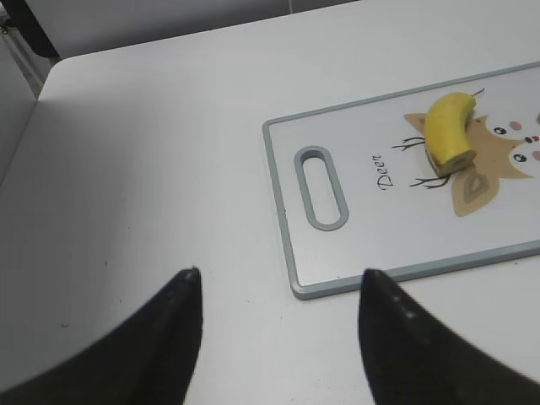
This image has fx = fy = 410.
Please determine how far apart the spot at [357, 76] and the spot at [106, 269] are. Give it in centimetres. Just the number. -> 35.8
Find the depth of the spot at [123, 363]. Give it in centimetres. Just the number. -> 7.2
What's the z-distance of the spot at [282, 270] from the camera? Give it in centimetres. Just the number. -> 36.2
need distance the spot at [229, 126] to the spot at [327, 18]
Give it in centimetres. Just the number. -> 24.6
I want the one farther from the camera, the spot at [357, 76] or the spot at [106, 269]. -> spot at [357, 76]
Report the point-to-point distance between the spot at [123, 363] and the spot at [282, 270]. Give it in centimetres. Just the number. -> 29.4
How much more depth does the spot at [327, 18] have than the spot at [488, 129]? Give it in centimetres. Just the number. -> 18.4
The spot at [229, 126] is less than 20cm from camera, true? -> No.
